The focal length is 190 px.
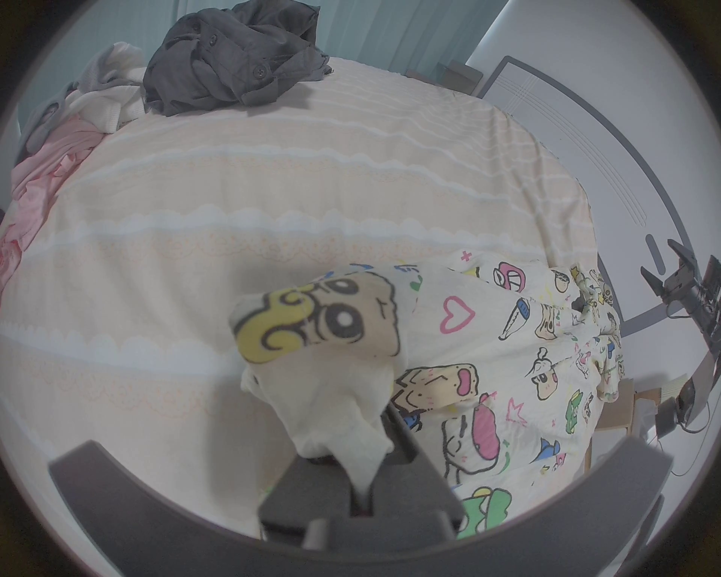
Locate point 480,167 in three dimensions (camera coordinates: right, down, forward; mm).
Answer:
(194, -196, 252)

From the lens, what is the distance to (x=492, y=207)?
200 millimetres

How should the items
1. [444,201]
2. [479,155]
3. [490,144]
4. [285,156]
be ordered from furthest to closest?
[490,144] → [479,155] → [444,201] → [285,156]

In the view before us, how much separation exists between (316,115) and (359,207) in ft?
0.52

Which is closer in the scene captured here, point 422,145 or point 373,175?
point 373,175

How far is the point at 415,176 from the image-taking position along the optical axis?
0.17 metres

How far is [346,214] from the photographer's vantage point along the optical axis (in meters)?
0.12

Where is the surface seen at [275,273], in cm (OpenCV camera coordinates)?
(-4.2, -0.8, 9.1)

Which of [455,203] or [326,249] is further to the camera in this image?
[455,203]

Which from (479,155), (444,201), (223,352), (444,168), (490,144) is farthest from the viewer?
(490,144)

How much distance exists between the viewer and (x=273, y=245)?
0.10 metres

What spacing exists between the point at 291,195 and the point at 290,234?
1.27 inches

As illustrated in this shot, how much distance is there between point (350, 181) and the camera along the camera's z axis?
0.441 feet

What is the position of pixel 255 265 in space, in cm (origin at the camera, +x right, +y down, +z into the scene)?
(-5.2, -1.2, 9.0)

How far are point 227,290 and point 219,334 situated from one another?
21 mm

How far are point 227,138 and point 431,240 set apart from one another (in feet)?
0.64

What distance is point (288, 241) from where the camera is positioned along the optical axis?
100 mm

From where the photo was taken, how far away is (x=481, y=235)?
16.2 centimetres

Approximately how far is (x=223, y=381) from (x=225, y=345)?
0.02m

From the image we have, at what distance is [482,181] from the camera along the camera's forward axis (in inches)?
8.91

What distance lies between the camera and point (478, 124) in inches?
16.91

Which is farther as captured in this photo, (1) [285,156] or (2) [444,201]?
(2) [444,201]
